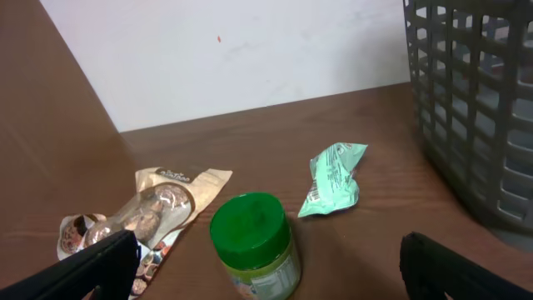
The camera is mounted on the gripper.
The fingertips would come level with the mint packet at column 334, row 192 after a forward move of 6.8 inches.
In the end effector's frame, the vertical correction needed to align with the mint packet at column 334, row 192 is 3.8 inches down.
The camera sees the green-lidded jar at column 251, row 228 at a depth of 8.7 inches.
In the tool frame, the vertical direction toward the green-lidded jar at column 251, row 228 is down.
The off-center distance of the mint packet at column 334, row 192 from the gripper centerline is 2.8 inches right.
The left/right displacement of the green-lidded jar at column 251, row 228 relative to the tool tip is 0.5 inches left.
